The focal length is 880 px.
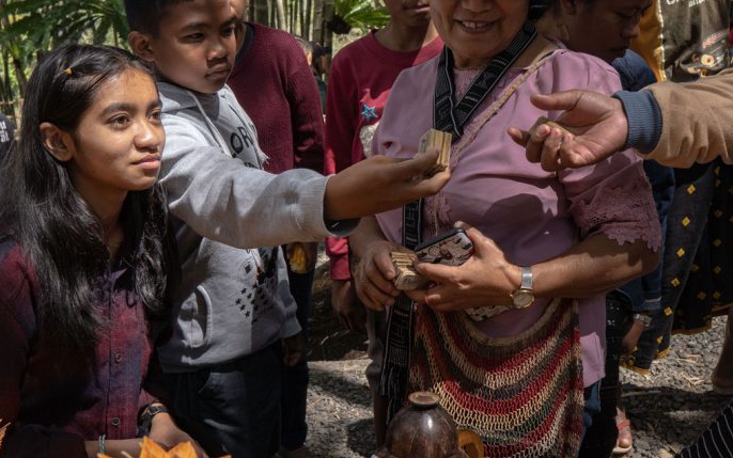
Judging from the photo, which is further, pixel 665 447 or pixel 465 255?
pixel 665 447

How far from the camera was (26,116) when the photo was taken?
1564 mm

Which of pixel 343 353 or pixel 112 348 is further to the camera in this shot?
pixel 343 353

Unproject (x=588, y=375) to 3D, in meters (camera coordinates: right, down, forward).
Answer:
(0.40, 0.26, 1.60)

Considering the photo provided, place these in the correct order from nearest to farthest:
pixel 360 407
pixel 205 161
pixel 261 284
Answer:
pixel 205 161, pixel 261 284, pixel 360 407

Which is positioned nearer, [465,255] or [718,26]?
[465,255]

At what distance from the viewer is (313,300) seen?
5.52m

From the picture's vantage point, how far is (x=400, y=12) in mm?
2691

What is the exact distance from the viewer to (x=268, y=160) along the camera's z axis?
270 cm

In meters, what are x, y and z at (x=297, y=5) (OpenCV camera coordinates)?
(-0.80, -2.59, 10.12)

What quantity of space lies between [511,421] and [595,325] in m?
0.25

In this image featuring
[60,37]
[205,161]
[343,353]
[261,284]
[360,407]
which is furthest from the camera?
[60,37]

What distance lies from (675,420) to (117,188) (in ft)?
7.27

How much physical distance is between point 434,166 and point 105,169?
0.60m

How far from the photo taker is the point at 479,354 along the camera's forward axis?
1544 millimetres

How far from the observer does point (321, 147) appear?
9.63 ft

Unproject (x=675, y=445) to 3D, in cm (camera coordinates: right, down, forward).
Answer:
(101, 71, 291)

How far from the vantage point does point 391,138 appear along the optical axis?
164cm

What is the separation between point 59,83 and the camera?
60.9 inches

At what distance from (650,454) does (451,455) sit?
1.99 meters

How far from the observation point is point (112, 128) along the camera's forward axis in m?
1.54

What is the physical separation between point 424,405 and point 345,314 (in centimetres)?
114

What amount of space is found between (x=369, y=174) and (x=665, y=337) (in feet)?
5.37
